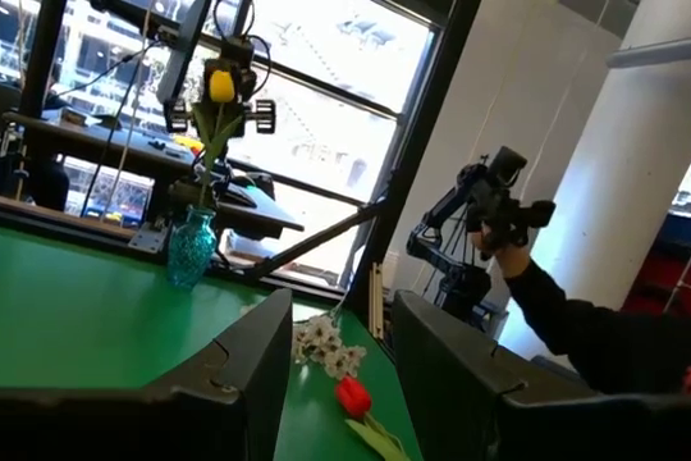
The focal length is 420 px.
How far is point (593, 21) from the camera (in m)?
3.144
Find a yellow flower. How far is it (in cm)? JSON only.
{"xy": [223, 87], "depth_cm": 63.5}
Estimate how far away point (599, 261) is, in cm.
297.2
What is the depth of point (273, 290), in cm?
83.3
